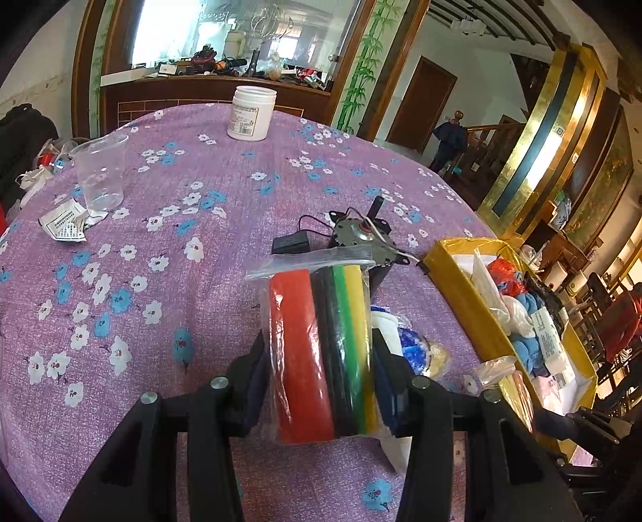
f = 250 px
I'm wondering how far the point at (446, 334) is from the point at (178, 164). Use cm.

42 cm

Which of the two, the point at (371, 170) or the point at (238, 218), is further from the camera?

The point at (371, 170)

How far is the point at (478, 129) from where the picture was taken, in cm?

234 cm

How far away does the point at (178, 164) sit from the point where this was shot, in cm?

30 cm

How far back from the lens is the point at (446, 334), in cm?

22 cm

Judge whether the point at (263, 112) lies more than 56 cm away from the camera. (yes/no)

No

